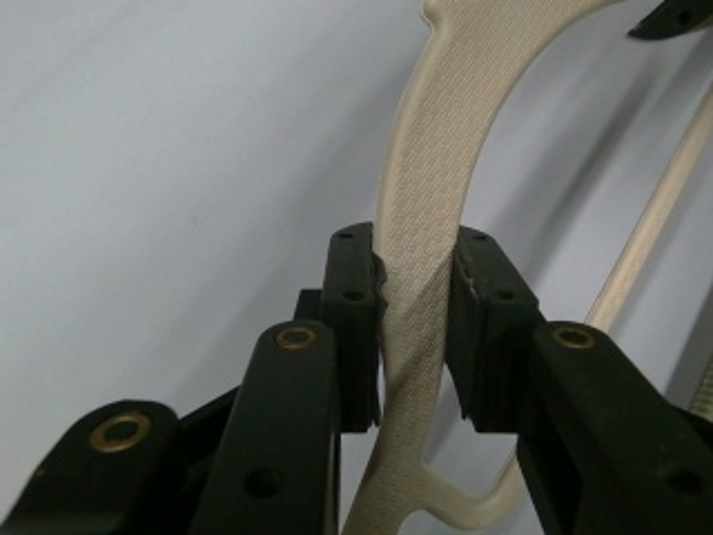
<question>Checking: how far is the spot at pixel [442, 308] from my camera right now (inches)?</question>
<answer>That's 3.8 in.</answer>
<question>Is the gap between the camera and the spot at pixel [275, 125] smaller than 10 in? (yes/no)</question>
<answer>yes</answer>
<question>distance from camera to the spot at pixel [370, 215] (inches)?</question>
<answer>The depth is 6.1 in.</answer>
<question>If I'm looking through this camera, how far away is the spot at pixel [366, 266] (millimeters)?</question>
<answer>I'd say 92 mm.</answer>
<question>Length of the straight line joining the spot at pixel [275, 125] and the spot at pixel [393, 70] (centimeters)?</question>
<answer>Around 4.6 cm.</answer>
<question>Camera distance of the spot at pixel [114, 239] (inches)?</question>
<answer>Roughly 6.0 in.</answer>
